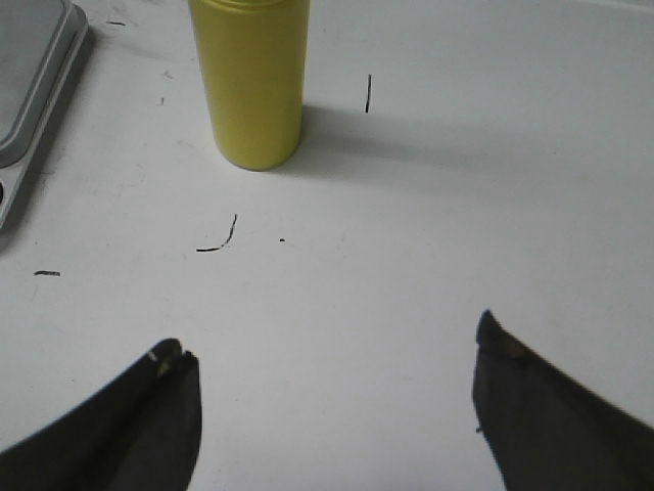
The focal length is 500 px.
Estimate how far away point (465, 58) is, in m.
0.426
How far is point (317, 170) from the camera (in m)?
0.369
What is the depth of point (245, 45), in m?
0.256
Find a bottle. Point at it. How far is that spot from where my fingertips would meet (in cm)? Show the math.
Where the fingertips would meet: pixel (336, 371), depth: about 11.7 cm
Bottle: pixel (250, 41), depth: about 25.4 cm
Forward = object depth - fingertip depth = 25.4 - 11.7 = 13.7 cm
Right of the fingertips: about -4.0 cm
Down from the fingertips: about -12.8 cm
Total distance = sqrt(forward^2 + right^2 + down^2) = sqrt(13.7^2 + (-4.0)^2 + (-12.8)^2) = 19.2 cm
